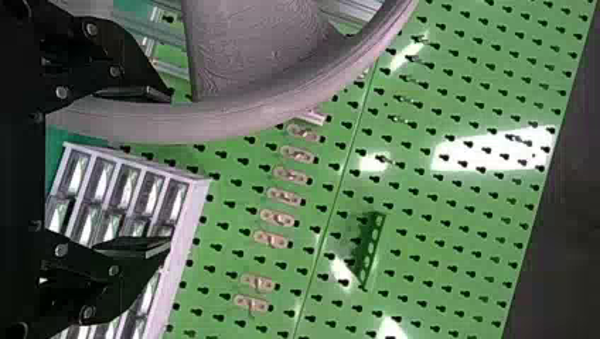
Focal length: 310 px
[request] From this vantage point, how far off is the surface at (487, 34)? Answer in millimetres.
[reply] 744 mm
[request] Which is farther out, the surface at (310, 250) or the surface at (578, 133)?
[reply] the surface at (578, 133)
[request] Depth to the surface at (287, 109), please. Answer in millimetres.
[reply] 148 mm
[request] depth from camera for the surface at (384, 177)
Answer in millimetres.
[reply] 717 mm
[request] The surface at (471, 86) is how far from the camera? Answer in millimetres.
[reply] 740 mm
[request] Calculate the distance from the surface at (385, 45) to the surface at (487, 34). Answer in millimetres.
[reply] 769 mm
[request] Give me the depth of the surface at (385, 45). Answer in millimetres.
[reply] 157 mm
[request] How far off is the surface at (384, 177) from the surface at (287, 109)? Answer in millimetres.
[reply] 604 mm
